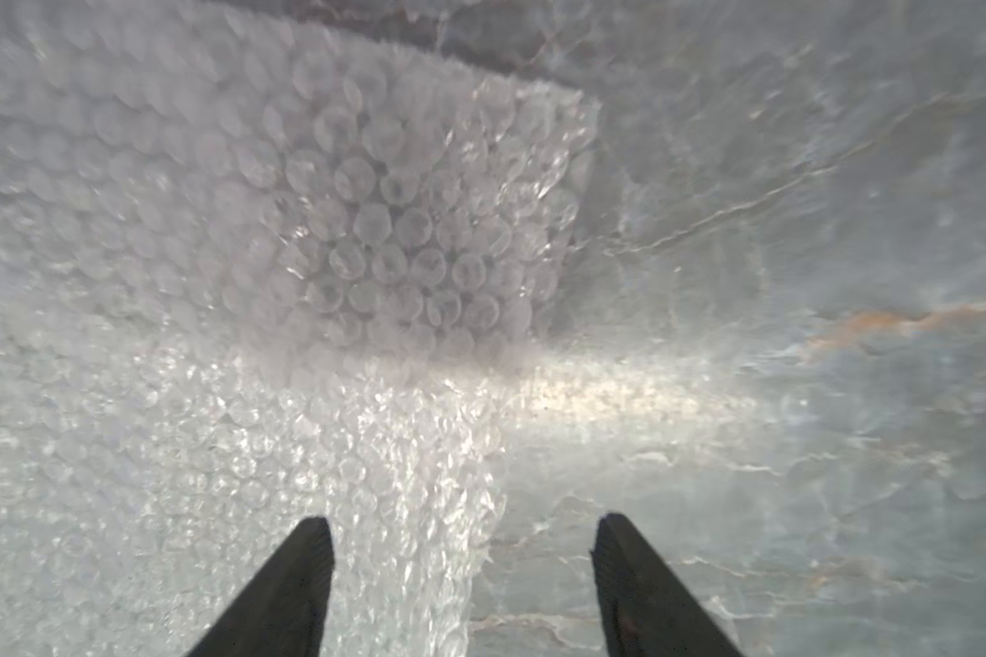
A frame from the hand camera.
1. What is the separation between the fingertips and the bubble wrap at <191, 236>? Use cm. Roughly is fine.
Around 10 cm, I'd say.
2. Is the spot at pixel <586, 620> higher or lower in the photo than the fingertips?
The spot at pixel <586, 620> is lower in the photo.
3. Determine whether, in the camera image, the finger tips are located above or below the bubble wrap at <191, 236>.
The finger tips appear below the bubble wrap at <191, 236> in the camera image.
